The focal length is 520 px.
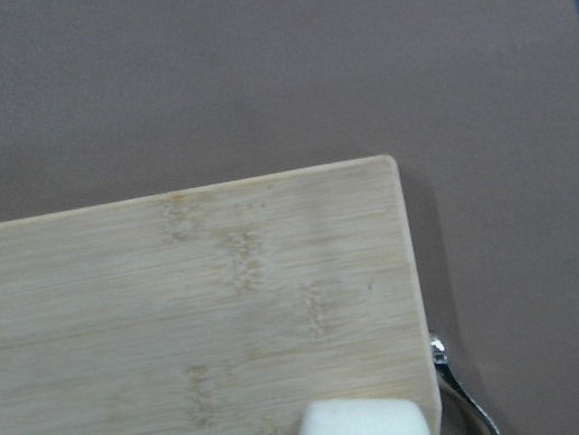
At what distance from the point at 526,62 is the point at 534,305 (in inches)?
3.23

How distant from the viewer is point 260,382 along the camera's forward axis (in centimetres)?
16.0

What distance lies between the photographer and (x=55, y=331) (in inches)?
6.51

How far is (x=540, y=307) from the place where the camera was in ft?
0.56

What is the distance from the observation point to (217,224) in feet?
0.53

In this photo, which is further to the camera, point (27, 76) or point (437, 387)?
point (27, 76)

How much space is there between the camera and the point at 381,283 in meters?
0.16

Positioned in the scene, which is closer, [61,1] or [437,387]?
[437,387]

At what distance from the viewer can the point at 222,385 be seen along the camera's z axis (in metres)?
0.16

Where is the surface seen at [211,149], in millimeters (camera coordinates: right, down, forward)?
(-26, -23, 178)

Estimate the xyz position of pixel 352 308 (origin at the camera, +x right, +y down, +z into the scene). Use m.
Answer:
(0.019, 0.027, 0.158)

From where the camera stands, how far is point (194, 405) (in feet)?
0.53

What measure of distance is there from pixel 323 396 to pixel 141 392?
2.19 inches

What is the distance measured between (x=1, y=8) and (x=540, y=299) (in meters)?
0.21

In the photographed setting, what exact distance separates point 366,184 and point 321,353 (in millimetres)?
53

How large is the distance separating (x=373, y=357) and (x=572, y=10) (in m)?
0.13

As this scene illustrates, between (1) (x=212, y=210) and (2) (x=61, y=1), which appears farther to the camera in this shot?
(2) (x=61, y=1)

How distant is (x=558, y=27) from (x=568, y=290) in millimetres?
89

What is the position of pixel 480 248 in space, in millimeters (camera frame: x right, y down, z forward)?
(64, 10, 173)

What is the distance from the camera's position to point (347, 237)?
15.9cm

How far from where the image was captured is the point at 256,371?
0.16 metres
